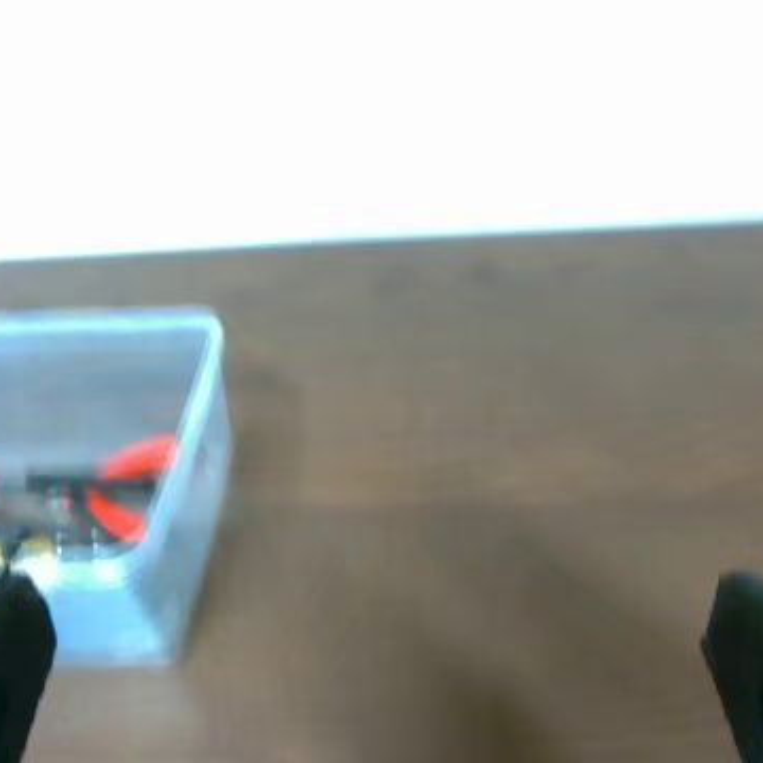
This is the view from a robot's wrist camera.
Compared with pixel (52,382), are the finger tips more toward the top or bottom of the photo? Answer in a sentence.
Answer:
The finger tips are nearer the bottom of the photo than pixel (52,382).
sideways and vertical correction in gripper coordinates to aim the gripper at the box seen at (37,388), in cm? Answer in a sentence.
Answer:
Go 22.0 centimeters left and 11.9 centimeters down.
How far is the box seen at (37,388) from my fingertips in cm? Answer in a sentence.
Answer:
It's 41.2 centimeters.
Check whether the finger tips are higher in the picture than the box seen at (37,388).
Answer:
No.
